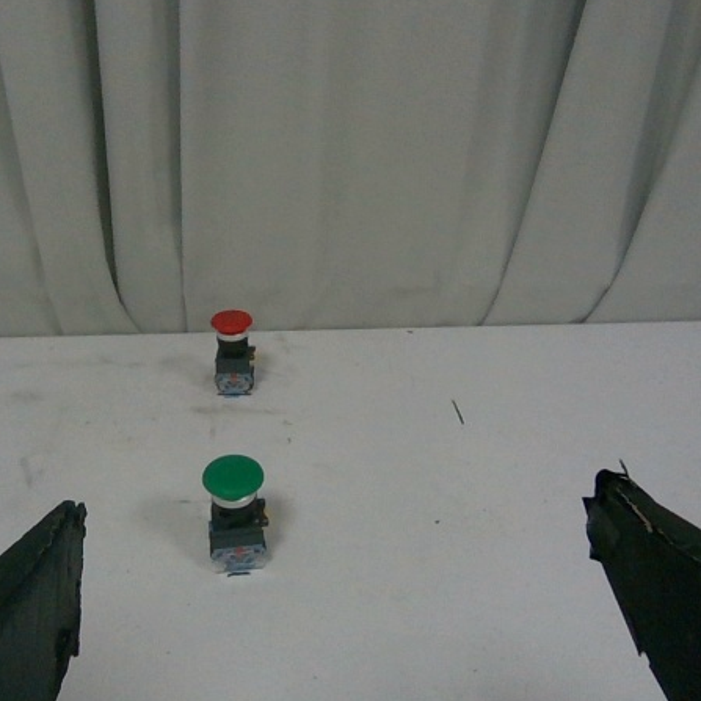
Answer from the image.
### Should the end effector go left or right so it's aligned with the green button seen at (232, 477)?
left

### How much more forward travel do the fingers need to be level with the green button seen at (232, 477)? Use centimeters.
22.2 centimeters

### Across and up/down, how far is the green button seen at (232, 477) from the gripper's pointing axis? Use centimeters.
2.7 centimeters to the left / 18.3 centimeters down

